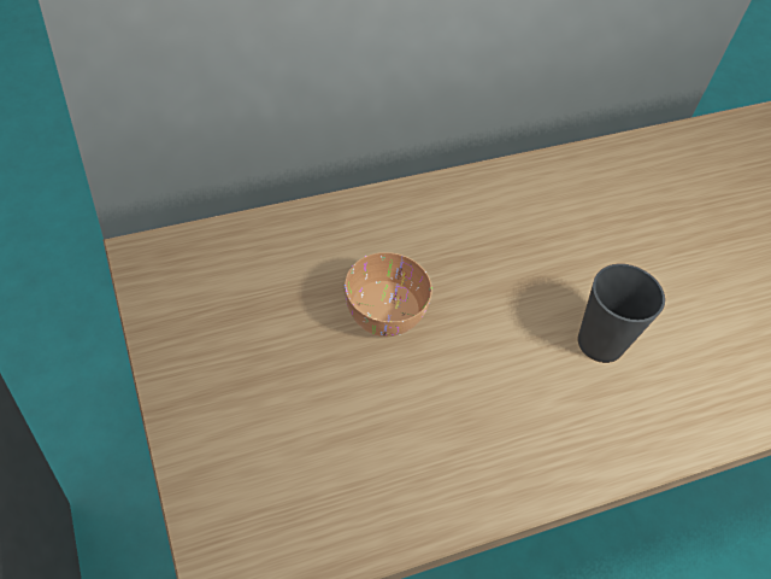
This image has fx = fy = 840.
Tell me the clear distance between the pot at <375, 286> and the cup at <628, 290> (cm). ~18.4 centimeters
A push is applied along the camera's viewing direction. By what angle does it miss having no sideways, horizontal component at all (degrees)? ~37°
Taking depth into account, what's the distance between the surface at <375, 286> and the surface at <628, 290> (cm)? ~30.9 centimeters
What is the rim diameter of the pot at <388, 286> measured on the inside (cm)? ~10.3 centimeters
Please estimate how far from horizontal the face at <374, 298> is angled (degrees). ~0°
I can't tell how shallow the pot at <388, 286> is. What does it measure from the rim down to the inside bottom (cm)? ~4.5 centimeters
